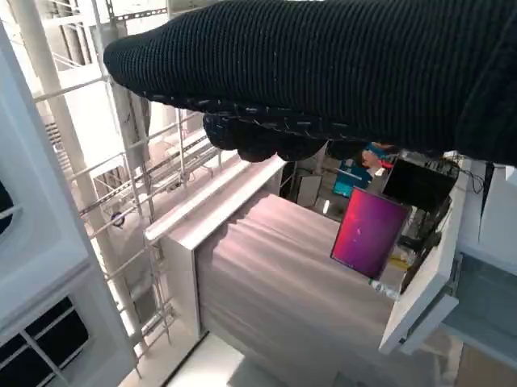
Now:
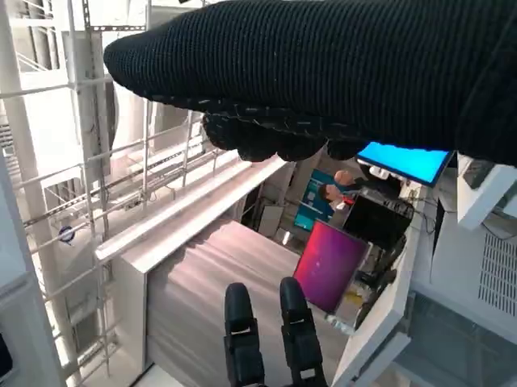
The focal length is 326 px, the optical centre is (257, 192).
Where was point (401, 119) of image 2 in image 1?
on the gripper
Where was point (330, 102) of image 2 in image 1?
on the gripper
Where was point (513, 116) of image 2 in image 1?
on the gripper
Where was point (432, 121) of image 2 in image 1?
on the gripper
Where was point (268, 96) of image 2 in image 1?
on the gripper
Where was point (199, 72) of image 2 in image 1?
on the gripper
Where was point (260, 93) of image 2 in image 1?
on the gripper
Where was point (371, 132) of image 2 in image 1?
on the gripper
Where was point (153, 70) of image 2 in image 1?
on the gripper
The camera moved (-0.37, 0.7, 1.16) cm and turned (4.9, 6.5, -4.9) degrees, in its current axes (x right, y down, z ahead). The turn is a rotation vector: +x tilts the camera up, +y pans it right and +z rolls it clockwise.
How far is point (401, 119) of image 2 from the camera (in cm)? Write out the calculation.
Same point in image 1: it moves with the camera, so can't triangulate
Estimated depth: about 5.9 cm
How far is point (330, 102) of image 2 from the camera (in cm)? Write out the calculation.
Same point in image 1: it moves with the camera, so can't triangulate
Estimated depth: about 6.3 cm
